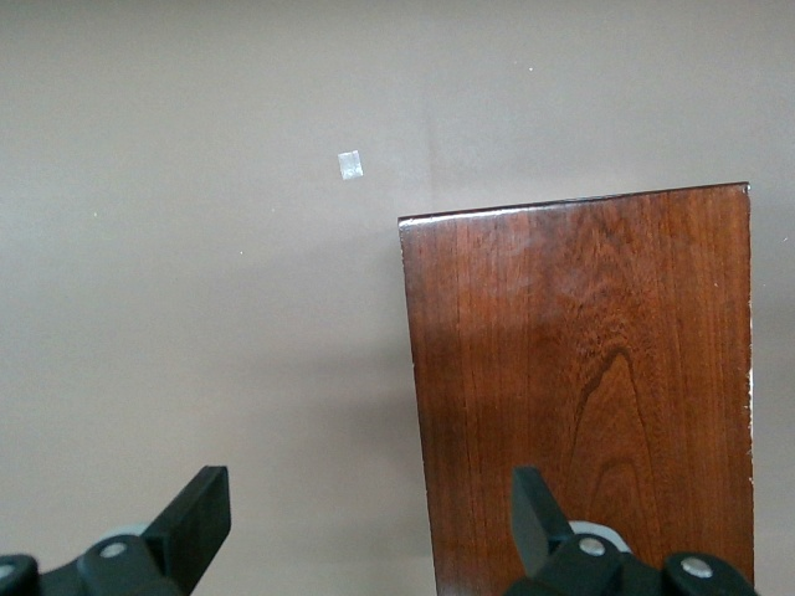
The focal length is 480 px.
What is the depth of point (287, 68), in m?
0.539
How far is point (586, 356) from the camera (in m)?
0.362
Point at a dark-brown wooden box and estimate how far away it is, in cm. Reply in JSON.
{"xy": [584, 386], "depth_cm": 36.5}
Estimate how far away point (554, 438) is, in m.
0.371
